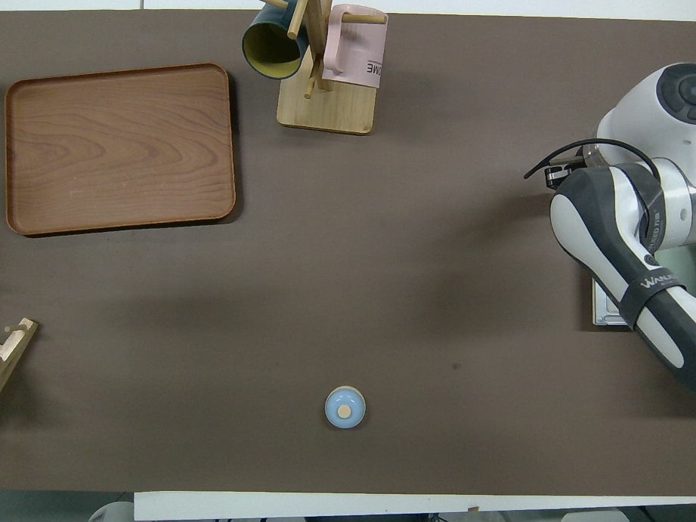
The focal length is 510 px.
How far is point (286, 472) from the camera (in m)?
0.819
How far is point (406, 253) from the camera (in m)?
0.850
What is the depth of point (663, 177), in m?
0.486
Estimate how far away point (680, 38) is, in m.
0.886
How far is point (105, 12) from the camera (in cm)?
88.7
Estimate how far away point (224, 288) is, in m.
0.848
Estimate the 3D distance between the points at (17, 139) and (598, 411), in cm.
106.2
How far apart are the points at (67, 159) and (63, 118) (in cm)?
7.6
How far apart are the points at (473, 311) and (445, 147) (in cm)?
27.9
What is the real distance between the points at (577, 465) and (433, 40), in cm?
74.1
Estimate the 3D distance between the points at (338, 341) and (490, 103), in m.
0.476
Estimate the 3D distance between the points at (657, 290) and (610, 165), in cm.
13.5
